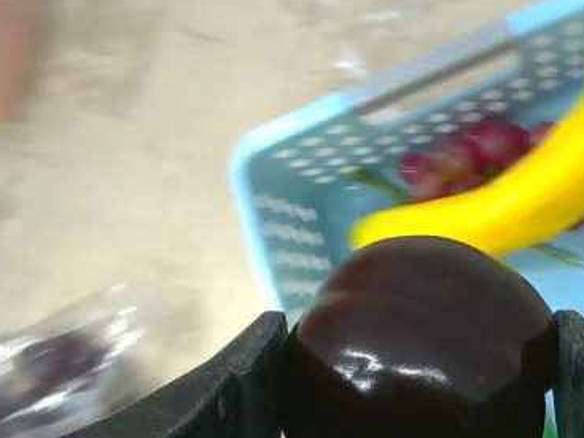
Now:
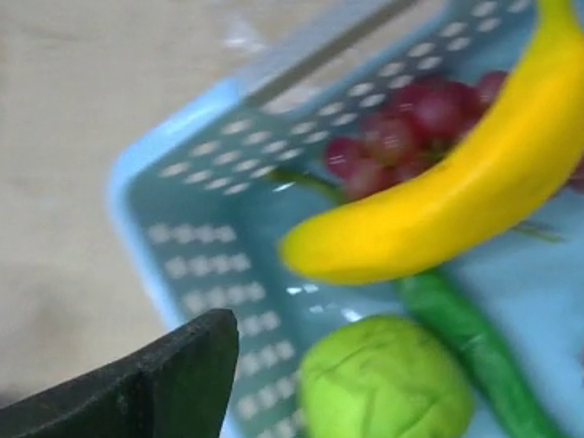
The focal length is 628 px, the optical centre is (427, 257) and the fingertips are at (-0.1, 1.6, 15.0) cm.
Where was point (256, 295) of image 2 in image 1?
[327, 265]
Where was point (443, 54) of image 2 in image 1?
[508, 101]
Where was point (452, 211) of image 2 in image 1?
[491, 222]
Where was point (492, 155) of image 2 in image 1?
[530, 184]
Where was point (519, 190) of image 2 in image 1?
[546, 215]
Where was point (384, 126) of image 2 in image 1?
[451, 149]
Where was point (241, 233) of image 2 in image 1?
[321, 215]
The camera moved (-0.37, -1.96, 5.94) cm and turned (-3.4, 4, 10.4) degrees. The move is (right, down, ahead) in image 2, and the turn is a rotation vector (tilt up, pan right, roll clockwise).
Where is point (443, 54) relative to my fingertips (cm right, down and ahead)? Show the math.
In image 1: (508, 101)
Lens distortion: small, but there's too little parallax to triangulate reliably
Depth by eye ≈ 26.1 cm
Right of the camera = (x - centre x) * depth / focal length = (443 - 427) * 26.1 / 628 = 0.7 cm
Down from the camera = (y - centre y) * depth / focal length = (54 - 257) * 26.1 / 628 = -8.4 cm
Offset = (right, down, depth) - fingertips = (0.7, -8.4, 26.1) - (-0.1, 1.6, 15.0) = (0.8, -10.0, 11.1) cm
Would closing now pinch that exact spot? no
